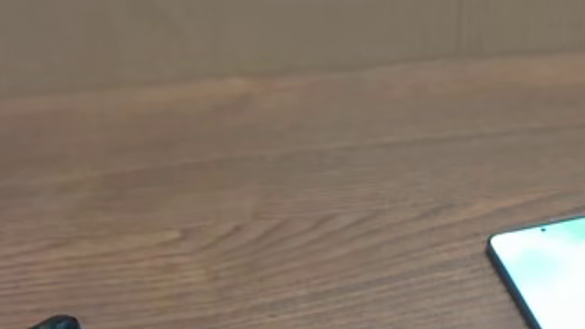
[request] Check: pixel (551, 68) nearer than 10 in to camera?
[reply] no
[request] When you look at this picture and think about how far things are from the camera, which would you say is nearer, pixel (427, 240) or pixel (82, 100)?
[reply] pixel (427, 240)
[request] Is it pixel (17, 75) or pixel (106, 231) that's closer to the camera?
[reply] pixel (106, 231)
